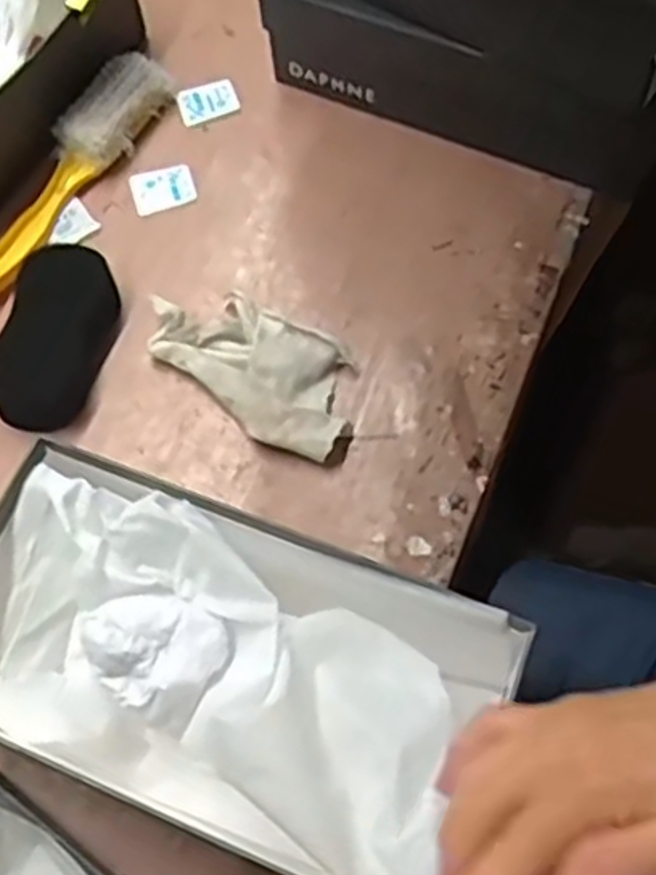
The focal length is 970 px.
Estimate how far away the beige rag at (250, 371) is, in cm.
65.0
